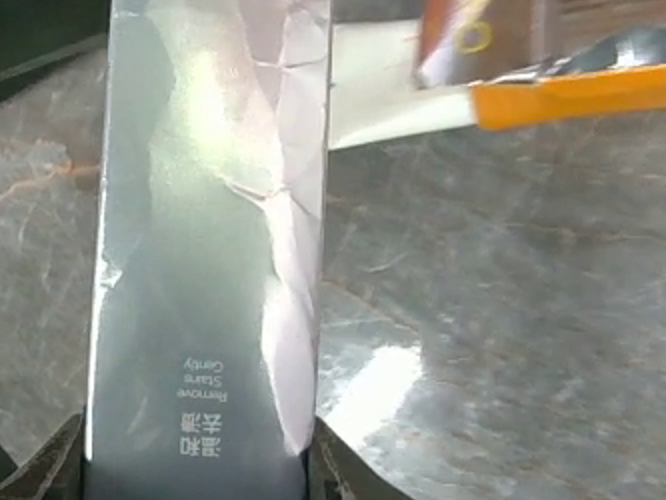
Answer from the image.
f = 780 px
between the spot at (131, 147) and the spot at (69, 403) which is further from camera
The spot at (69, 403), it's more distant.
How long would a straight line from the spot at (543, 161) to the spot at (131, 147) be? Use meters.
Around 0.199 m.
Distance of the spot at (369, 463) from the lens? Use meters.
It's roughly 0.291 m from the lens.
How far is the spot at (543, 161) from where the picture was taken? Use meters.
Maybe 0.297 m.
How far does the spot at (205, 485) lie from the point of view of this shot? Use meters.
0.119 m or so.
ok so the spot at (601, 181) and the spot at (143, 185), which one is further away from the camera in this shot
That would be the spot at (601, 181).
